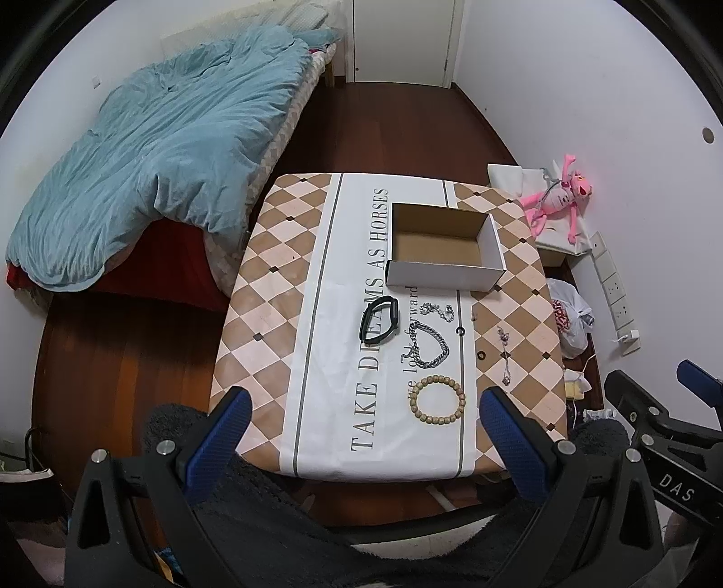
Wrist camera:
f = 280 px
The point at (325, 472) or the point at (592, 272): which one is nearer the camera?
The point at (325, 472), it seems.
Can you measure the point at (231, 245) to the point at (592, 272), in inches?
45.0 in
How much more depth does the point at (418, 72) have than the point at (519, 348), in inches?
52.5 in.
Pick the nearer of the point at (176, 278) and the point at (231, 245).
The point at (231, 245) is closer to the camera.
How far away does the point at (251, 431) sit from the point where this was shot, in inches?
13.4 in, roughly.
